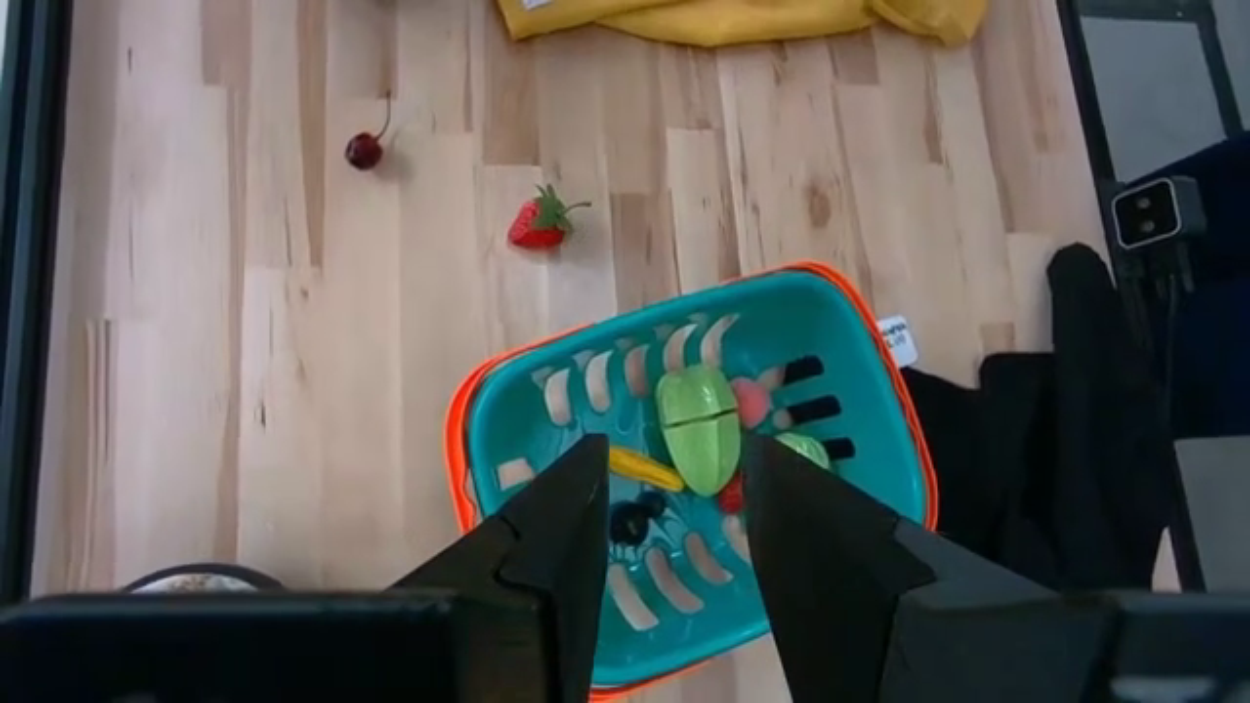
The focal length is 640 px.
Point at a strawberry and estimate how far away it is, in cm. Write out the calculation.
Position in the image: (540, 227)
Opposite edges: (523, 205), (565, 234)
Size in the image = sqrt((565 - 523)^2 + (234 - 205)^2) = 51 px
True size: about 3.0 cm
Distance from the camera = focal length * true size / size in the image = 640 * 3.0 / 51 = 37.6 cm
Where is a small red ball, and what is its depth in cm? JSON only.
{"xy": [362, 153], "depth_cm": 38.3}
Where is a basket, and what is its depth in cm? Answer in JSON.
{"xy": [567, 389], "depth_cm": 39.3}
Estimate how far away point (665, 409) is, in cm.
37.3
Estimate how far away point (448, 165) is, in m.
0.41
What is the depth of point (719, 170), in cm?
44.7
